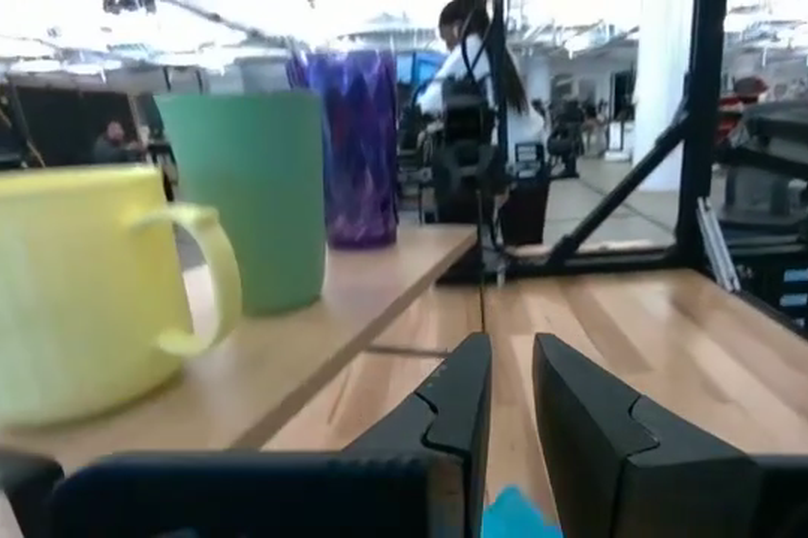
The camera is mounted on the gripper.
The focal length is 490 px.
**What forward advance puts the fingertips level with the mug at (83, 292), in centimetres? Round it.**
6 cm from the fingertips.

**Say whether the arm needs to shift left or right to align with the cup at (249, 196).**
Left.

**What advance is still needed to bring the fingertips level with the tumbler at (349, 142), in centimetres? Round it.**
Roughly 29 cm.

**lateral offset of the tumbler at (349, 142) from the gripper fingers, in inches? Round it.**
Roughly 4 in to the left for the tumbler at (349, 142).

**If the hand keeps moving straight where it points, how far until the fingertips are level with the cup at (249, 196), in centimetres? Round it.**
I'd say 16 cm.

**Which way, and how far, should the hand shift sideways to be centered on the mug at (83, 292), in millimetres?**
Roughly 149 mm to the left.

